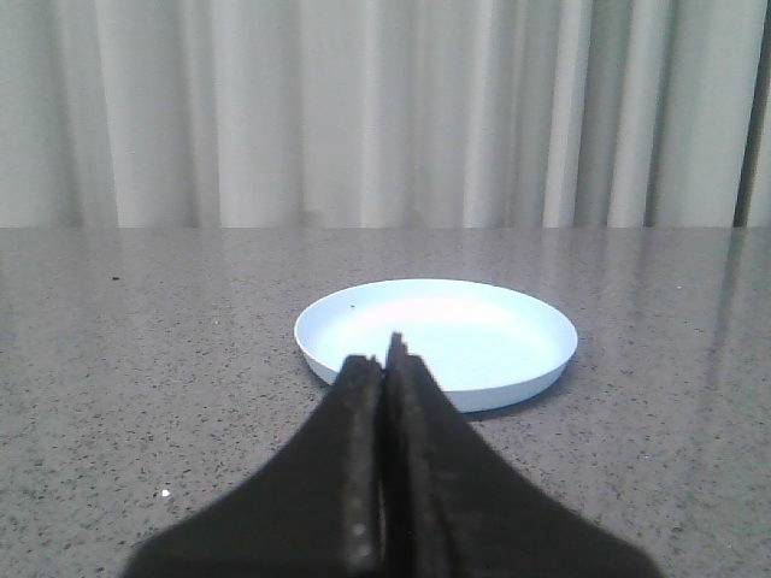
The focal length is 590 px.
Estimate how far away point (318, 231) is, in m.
0.743
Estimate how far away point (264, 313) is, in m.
0.472
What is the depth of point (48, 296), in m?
0.508
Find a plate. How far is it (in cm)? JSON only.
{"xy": [436, 341], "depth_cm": 42.0}
